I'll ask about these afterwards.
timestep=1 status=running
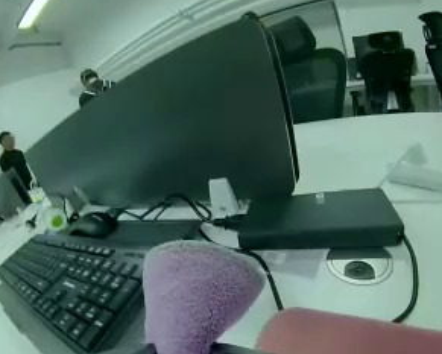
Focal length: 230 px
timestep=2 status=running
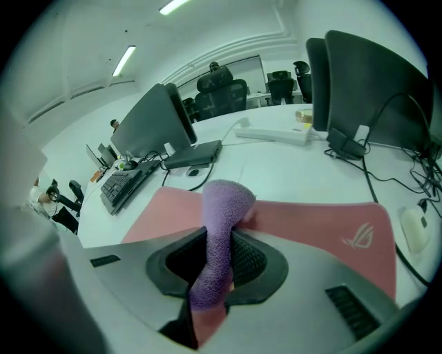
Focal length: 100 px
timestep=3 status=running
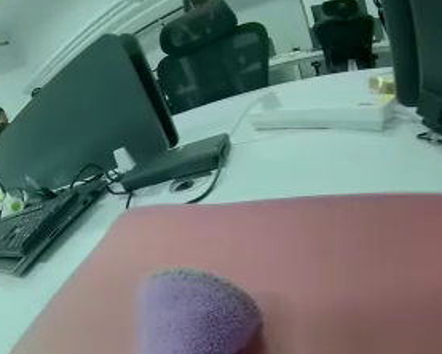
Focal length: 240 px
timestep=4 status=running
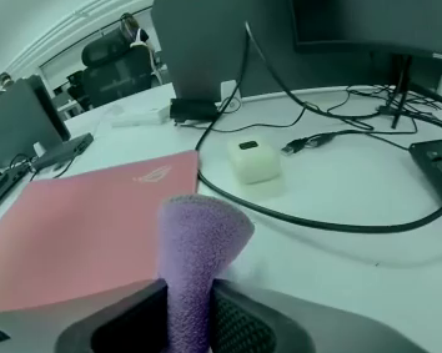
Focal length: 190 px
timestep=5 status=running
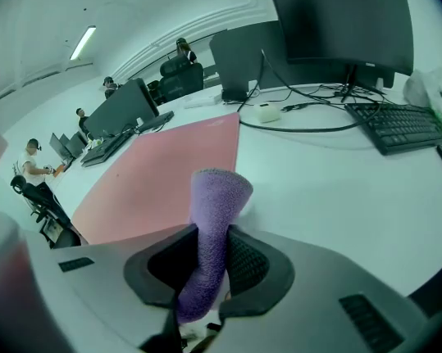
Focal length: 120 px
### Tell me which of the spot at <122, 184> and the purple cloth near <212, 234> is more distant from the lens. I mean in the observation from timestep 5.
the spot at <122, 184>

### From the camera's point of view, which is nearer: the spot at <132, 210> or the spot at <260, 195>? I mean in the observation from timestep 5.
the spot at <260, 195>

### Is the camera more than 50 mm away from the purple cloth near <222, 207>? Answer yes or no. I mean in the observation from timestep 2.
yes

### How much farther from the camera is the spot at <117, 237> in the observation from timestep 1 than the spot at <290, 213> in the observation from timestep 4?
168 mm

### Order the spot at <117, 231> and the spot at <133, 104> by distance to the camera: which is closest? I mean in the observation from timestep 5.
the spot at <117, 231>

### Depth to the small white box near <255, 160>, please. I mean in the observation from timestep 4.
roughly 194 mm

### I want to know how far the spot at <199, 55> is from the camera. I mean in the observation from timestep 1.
roughly 292 mm

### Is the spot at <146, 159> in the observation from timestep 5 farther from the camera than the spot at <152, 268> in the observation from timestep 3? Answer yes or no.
yes

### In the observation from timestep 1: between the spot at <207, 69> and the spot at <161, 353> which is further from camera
the spot at <207, 69>

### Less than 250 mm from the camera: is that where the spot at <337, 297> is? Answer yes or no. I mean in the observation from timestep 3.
yes

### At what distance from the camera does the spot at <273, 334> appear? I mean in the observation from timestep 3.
roughly 115 mm

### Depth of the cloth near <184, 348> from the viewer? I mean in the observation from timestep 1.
roughly 74 mm

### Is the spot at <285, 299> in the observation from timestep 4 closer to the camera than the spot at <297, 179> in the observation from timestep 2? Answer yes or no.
yes

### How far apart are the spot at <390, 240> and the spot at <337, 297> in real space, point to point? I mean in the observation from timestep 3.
roughly 63 mm

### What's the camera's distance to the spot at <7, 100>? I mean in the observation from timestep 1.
roughly 2832 mm

